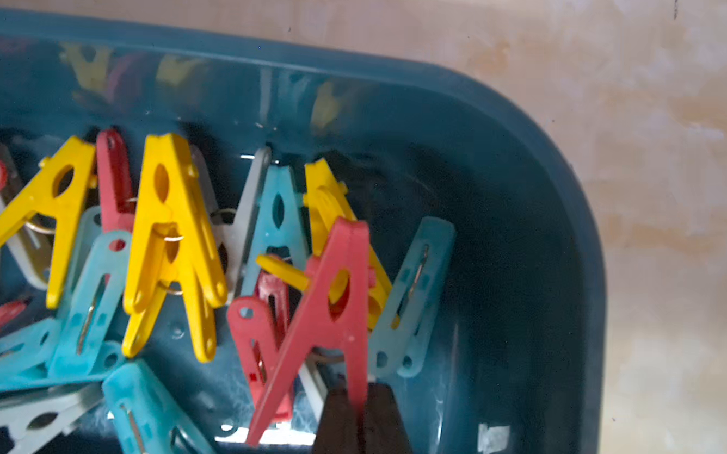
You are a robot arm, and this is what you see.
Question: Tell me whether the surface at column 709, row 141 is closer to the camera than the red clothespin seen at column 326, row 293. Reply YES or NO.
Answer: NO

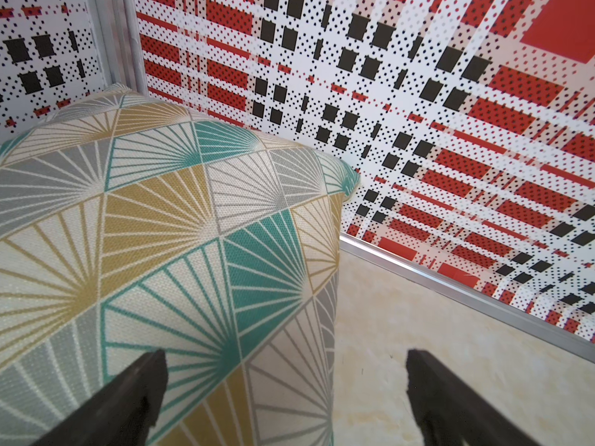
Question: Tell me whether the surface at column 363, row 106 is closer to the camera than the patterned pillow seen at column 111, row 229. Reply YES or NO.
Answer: NO

